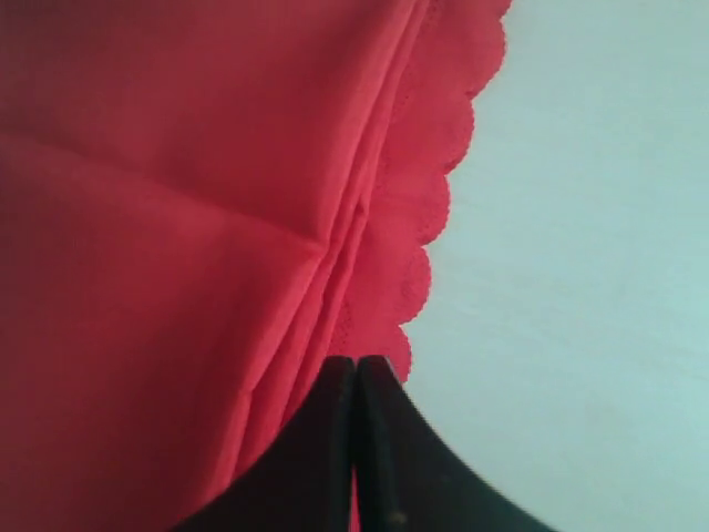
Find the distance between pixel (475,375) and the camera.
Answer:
244 mm
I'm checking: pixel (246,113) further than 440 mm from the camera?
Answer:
no
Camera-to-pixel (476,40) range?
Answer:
244 mm
